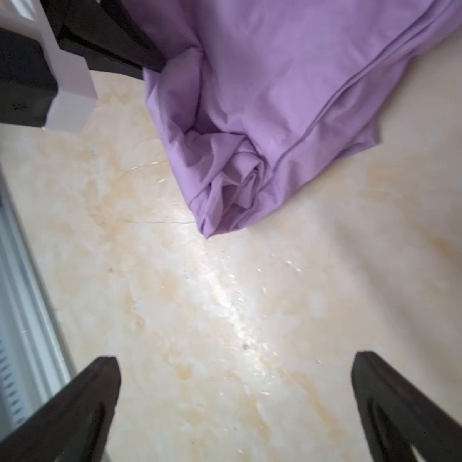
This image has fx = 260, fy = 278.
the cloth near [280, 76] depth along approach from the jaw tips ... 14.2 cm
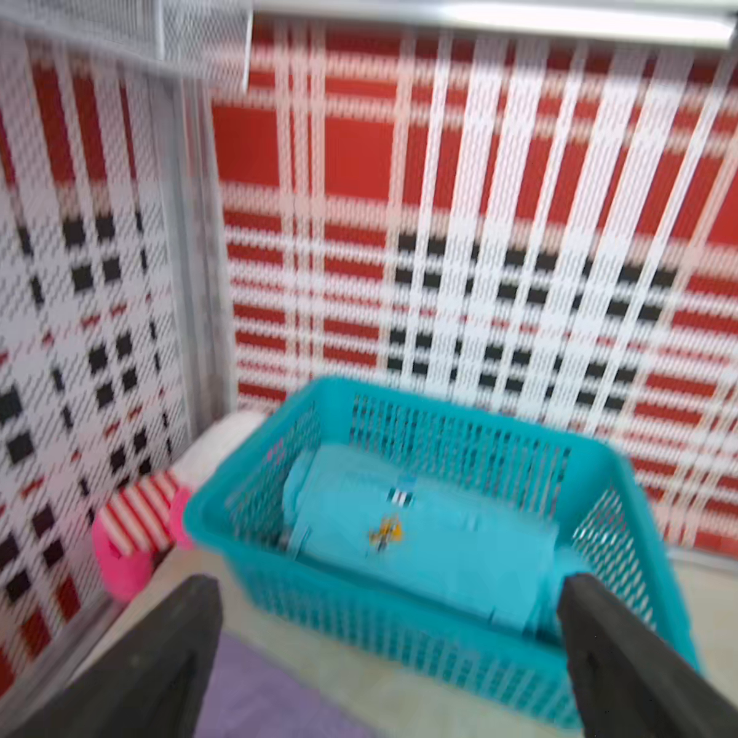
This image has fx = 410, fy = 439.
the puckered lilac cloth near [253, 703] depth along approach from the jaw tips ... 9.6 cm
